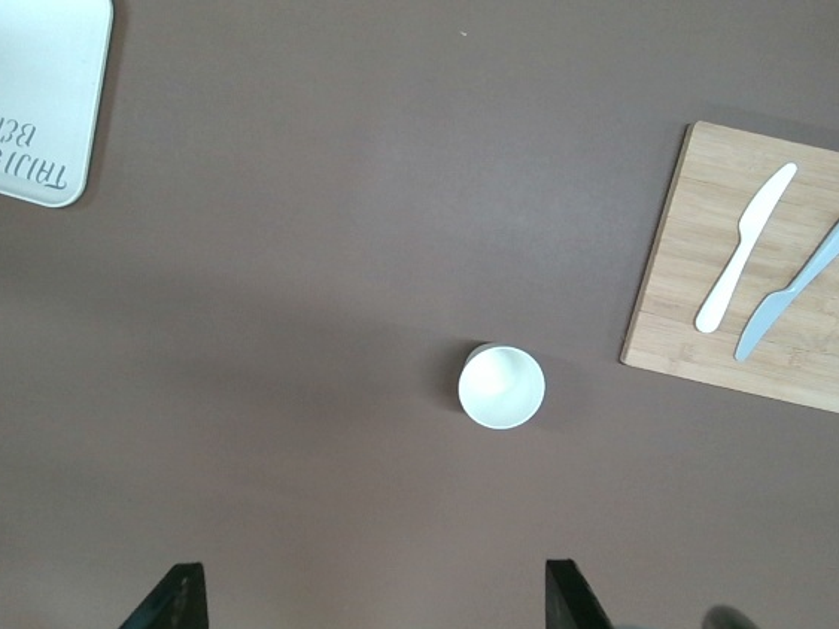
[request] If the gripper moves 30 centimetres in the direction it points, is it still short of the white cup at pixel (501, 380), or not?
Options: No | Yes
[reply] Yes
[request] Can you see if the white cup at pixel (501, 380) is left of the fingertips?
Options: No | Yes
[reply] No
